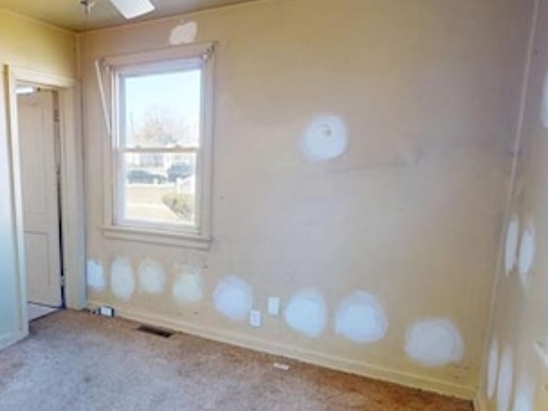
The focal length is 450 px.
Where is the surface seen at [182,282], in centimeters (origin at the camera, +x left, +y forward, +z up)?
(76, 355, -62)

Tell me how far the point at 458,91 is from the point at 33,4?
2675 millimetres

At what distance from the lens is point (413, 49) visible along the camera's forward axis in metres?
2.91

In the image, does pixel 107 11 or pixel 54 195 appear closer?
pixel 107 11

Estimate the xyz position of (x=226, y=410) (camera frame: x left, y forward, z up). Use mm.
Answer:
(288, 2515, -1172)

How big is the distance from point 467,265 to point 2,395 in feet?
9.34

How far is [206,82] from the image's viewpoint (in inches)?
129

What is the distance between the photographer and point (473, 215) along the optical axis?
2.92 meters

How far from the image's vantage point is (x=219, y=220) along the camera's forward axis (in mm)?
3370

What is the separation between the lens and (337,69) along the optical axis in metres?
3.03

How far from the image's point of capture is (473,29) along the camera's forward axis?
2.81 meters

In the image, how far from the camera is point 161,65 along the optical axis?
339 centimetres

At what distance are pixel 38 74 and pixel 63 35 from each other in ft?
1.54

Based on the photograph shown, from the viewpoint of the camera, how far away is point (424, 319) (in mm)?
3033

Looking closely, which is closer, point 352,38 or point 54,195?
point 352,38

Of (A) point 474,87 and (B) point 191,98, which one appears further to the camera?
(B) point 191,98

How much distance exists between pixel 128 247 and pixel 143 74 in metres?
1.43

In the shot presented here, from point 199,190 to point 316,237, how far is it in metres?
0.93

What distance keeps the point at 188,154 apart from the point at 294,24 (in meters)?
1.14

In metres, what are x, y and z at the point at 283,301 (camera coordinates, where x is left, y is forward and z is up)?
(-0.03, 3.29, -0.69)

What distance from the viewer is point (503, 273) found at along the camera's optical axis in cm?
274
